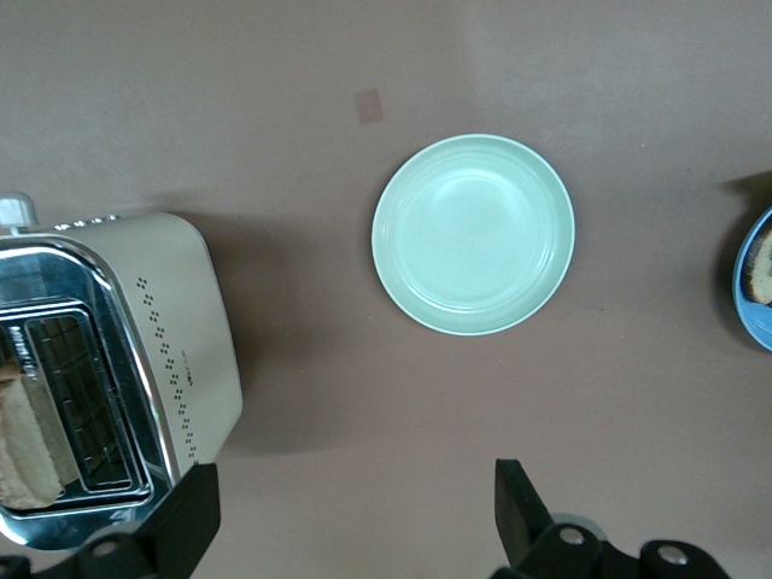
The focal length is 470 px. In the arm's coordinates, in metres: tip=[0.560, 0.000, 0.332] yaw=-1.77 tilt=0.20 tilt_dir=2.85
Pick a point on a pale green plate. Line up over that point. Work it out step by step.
Pale green plate: at (473, 226)
Spot straight below the gripper: (384, 267)
Gap right in the image ~ 0.090 m
Gap up in the image ~ 0.038 m
Image right, in the arm's axes = (cos(yaw), sin(yaw)) = (cos(-1.77), sin(-1.77)) = (-0.198, -0.980)
Image up, in the arm's axes = (-sin(yaw), cos(yaw)) = (0.980, -0.198)
Move = gap right * image right + gap up * image up = 0.090 * (-0.198, -0.980) + 0.038 * (0.980, -0.198) = (0.019, -0.096) m
Goal = tip + move = (0.560, 0.000) + (0.019, -0.096) = (0.579, -0.096) m
Distance to move = sqrt(0.019**2 + (-0.096)**2) = 0.098 m
Lined up before the move (within 0.02 m)? 0.098 >= 0.02, so no
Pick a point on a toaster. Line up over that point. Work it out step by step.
Toaster: at (113, 320)
Spot straight below the gripper: (384, 267)
Gap right in the image ~ -0.180 m
Gap up in the image ~ 0.006 m (measured parallel to the ground, though from here the point appears below the landing spot)
Image right, in the arm's axes = (cos(yaw), sin(yaw)) = (cos(-1.77), sin(-1.77)) = (-0.198, -0.980)
Image up, in the arm's axes = (-sin(yaw), cos(yaw)) = (0.980, -0.198)
Move = gap right * image right + gap up * image up = -0.180 * (-0.198, -0.980) + 0.006 * (0.980, -0.198) = (0.042, 0.175) m
Goal = tip + move = (0.560, 0.000) + (0.042, 0.175) = (0.602, 0.175) m
Distance to move = sqrt(0.042**2 + 0.175**2) = 0.180 m
Lined up before the move (within 0.02 m)? 0.180 >= 0.02, so no
